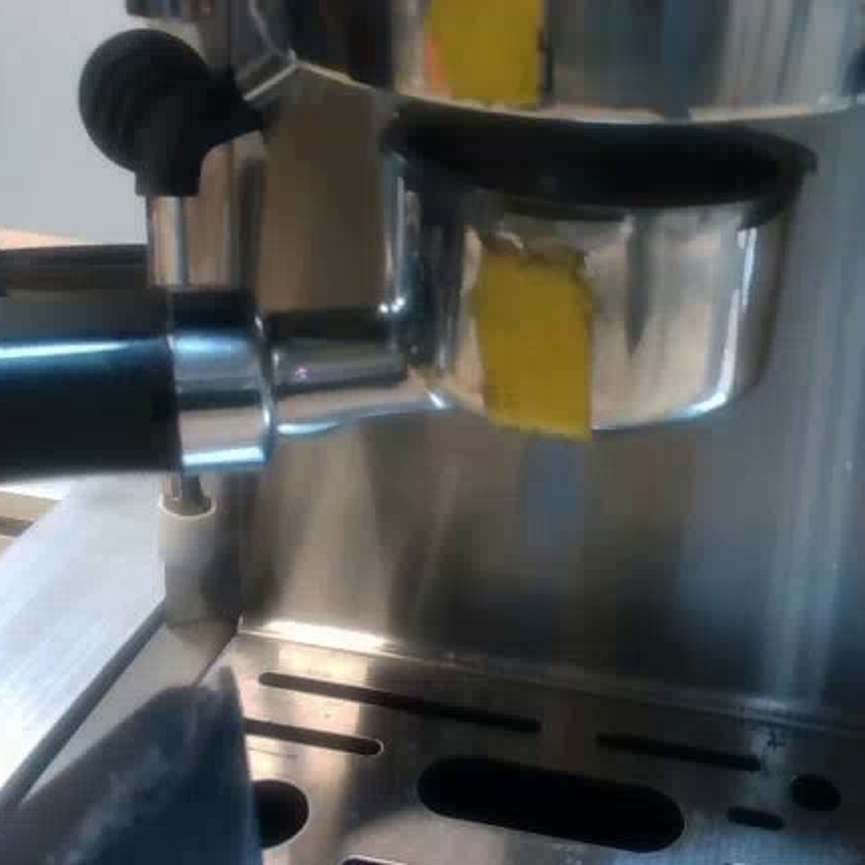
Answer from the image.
Vertical direction in the photo, the yellow strip at pixel [528, 342] to the black knob at pixel [147, 101]: up.
Moving the yellow strip at pixel [528, 342] over to the black knob at pixel [147, 101] requires a horizontal shift in the frame to the left.
